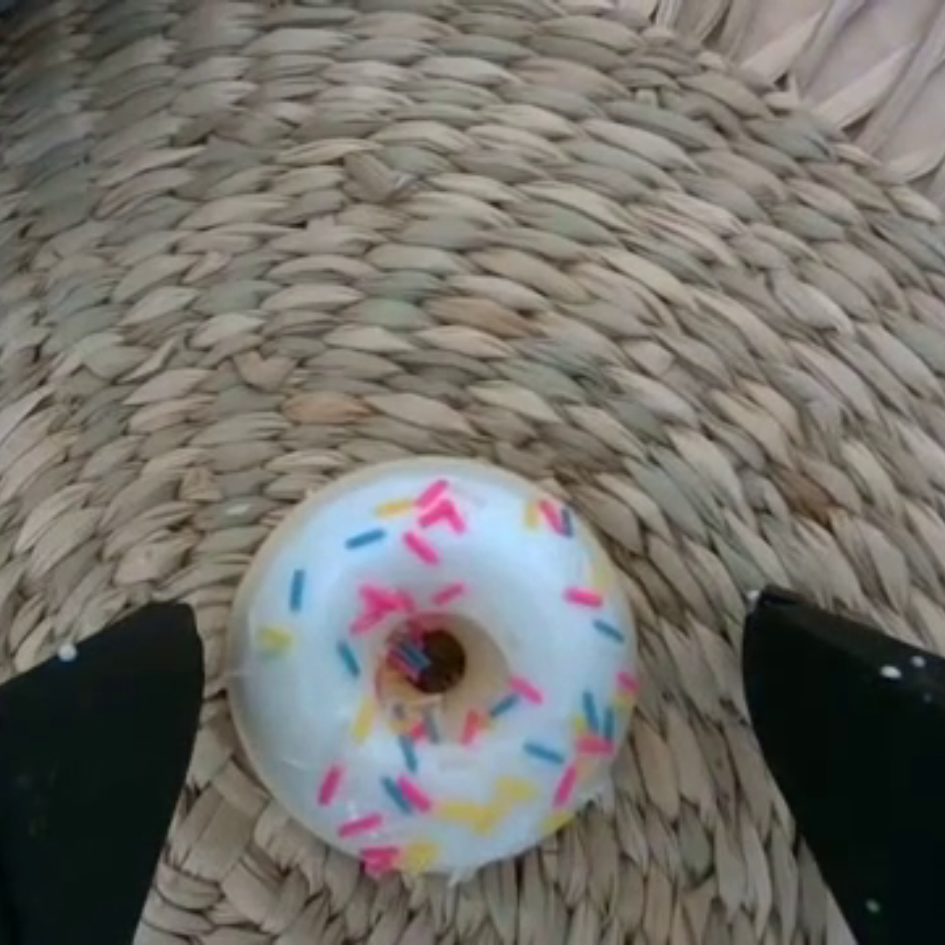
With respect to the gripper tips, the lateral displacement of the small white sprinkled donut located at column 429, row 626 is 0.6 centimeters to the left.
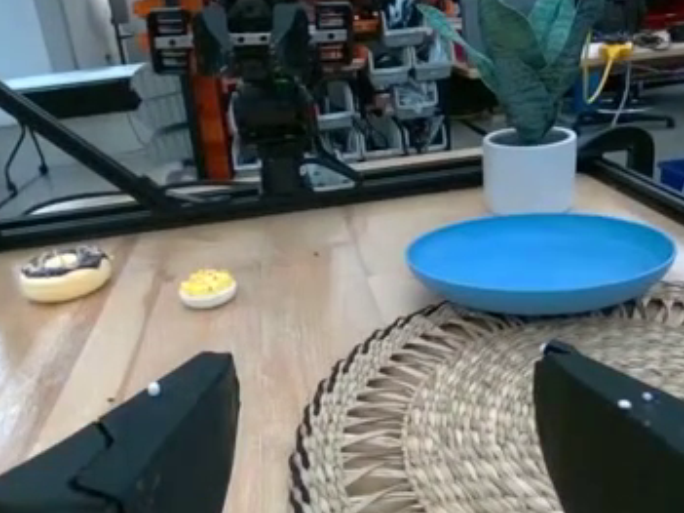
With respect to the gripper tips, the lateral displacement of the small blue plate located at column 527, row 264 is 15.4 centimeters to the right.
